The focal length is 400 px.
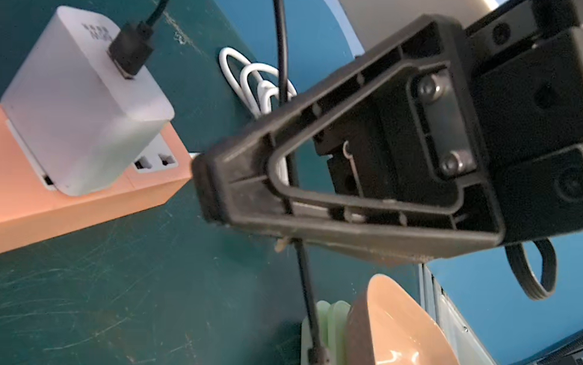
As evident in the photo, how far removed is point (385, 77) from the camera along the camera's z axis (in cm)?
10.7

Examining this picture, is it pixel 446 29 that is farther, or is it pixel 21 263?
pixel 21 263

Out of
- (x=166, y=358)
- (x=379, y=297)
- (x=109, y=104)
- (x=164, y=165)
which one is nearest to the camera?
(x=109, y=104)

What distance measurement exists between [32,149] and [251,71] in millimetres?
287

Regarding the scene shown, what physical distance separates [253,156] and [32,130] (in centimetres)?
12.0

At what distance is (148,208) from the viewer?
245mm

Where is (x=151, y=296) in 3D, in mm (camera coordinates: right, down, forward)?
(-71, 56, 216)

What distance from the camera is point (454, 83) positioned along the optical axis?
0.109 meters

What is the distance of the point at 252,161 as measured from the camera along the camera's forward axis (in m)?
0.092

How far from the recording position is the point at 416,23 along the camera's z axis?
11.1cm

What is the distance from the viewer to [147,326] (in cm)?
20.4

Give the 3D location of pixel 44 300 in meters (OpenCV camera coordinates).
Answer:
(-0.101, 0.046, 0.177)

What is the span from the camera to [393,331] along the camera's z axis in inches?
12.15

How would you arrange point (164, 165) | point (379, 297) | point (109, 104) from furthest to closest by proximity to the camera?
point (379, 297)
point (164, 165)
point (109, 104)

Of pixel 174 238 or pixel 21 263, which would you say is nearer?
pixel 21 263

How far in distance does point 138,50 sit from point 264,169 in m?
0.092

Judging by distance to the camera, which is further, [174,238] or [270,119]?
[174,238]

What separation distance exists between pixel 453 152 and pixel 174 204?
195mm

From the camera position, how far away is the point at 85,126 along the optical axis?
160mm

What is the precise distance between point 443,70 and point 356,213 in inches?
1.82

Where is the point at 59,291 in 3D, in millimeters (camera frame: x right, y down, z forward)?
(-98, 44, 183)

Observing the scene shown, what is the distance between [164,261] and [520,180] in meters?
0.190

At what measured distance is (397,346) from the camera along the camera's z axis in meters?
0.310
